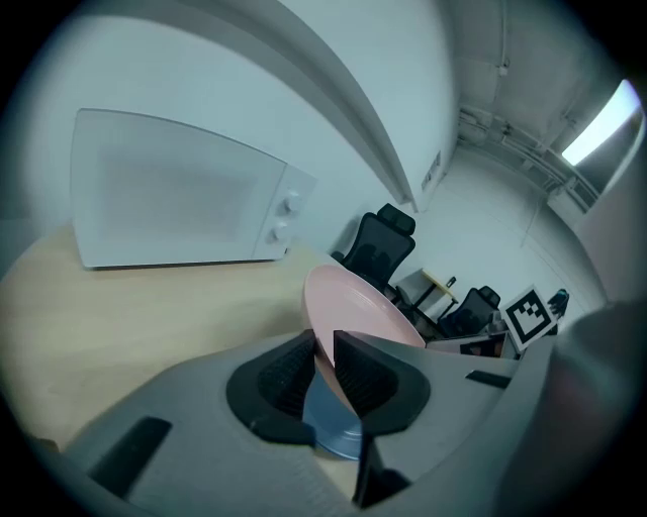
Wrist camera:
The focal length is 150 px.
Prompt: Is the gap between the camera and the point at <346, 235> smaller than 300 cm?
Response: yes

Prompt: Judge whether the point at <226, 233> lies more than 65 cm away from the camera.
Response: no

Prompt: What's the depth of the point at <259, 244> in this frame?
Response: approximately 34.0 cm

